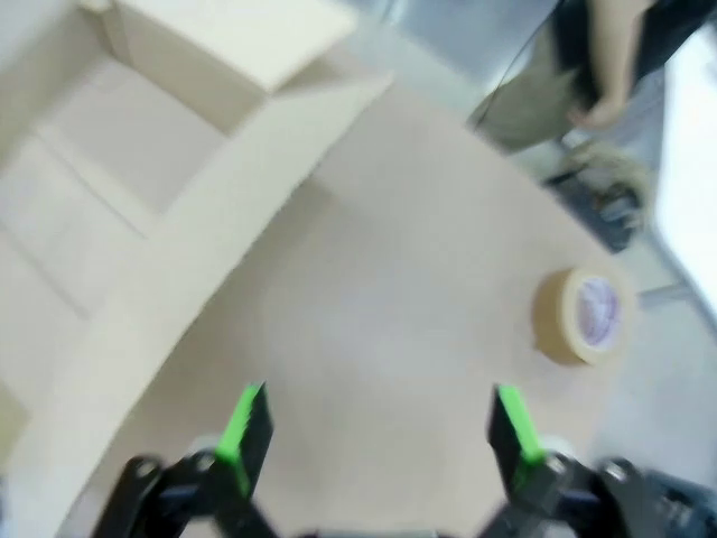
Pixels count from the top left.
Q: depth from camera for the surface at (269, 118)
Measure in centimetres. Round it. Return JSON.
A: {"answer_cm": 25}
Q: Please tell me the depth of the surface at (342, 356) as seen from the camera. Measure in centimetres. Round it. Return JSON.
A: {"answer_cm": 36}
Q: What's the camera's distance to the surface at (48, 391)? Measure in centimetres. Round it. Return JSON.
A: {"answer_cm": 29}
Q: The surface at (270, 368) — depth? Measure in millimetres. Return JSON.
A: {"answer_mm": 344}
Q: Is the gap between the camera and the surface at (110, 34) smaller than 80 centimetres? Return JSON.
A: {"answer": true}
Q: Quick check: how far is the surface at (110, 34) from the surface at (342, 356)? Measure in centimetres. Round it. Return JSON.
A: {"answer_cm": 41}
